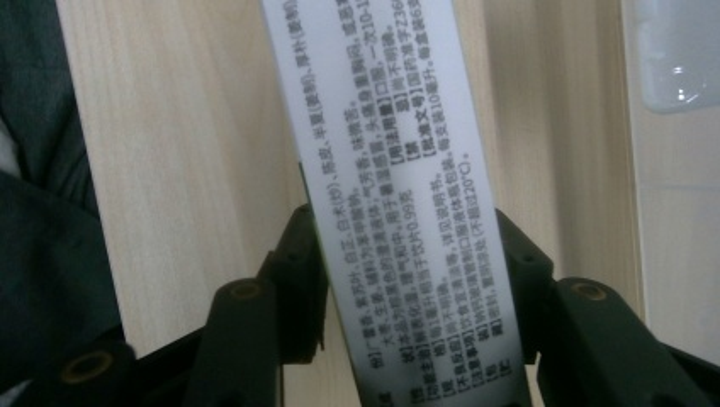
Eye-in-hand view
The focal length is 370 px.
Query: Determine whether the spot at pixel (328,346) is positioned farther from the camera than the carton at (382,170). True or false?
Result: true
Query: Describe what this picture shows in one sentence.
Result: A black gripper holds a white box covered in printed Chinese text above a light surface, with dark fabric at the left and a translucent plastic object at the upper right.
Query: Between the spot at pixel (34,61) and the spot at pixel (328,94), which is at greater depth?
Result: the spot at pixel (34,61)
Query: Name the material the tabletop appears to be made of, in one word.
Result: Wood
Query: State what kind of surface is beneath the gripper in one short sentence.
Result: It is a light wood-grain surface.
